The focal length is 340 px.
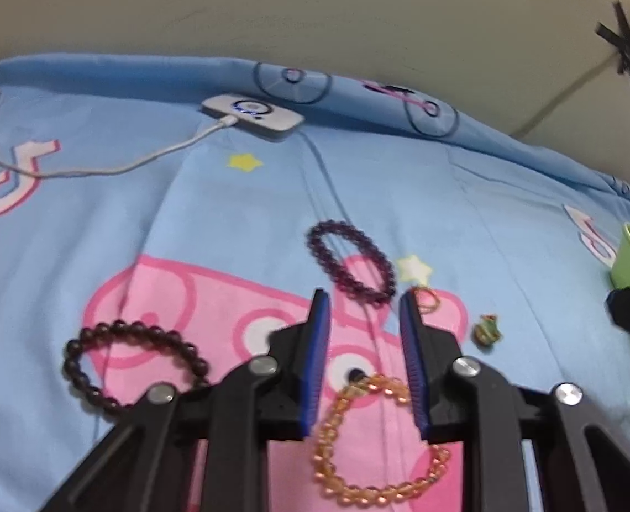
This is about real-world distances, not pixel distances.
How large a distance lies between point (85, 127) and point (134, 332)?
22.3cm

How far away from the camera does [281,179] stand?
0.258 m

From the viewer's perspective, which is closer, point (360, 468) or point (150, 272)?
point (360, 468)

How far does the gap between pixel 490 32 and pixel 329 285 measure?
34.3 centimetres

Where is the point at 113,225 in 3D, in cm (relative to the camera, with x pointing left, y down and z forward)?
(12.9, -1.6, 18.9)

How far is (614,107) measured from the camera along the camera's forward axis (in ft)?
1.126

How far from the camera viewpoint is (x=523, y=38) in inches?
11.45

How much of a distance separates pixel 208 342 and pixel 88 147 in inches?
8.04

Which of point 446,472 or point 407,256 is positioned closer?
point 446,472

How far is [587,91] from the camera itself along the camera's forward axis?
0.332 meters

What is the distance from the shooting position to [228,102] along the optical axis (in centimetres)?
31.1

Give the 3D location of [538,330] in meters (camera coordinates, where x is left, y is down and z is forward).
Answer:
(-0.155, 0.057, 0.200)

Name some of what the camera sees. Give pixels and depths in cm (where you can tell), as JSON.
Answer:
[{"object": "thin gold ring", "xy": [426, 300]}, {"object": "small green trinket", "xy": [487, 331], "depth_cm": 18.4}, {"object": "blue cartoon-pig sheet", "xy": [193, 216], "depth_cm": 20.9}, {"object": "white charger puck", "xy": [252, 117], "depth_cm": 29.7}, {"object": "amber bead bracelet", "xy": [353, 448]}, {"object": "dark bead bracelet", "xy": [129, 371]}]

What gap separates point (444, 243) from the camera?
0.805 ft

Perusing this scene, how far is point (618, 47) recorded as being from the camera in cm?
26.8

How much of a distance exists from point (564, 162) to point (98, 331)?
0.538 m

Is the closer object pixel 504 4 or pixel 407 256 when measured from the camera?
pixel 407 256

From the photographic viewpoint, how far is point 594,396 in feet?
0.533
